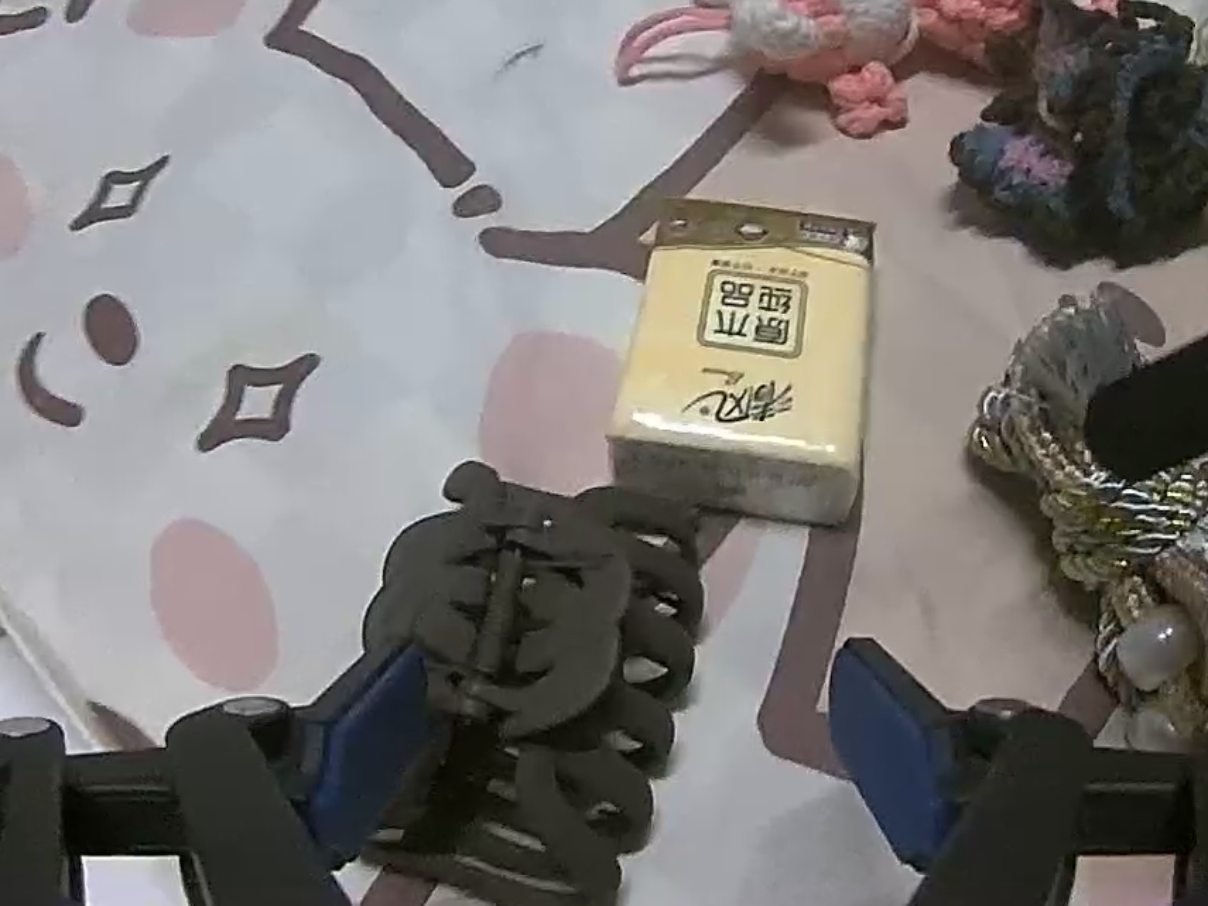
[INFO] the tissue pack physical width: 53 mm.
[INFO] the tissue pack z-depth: 229 mm.
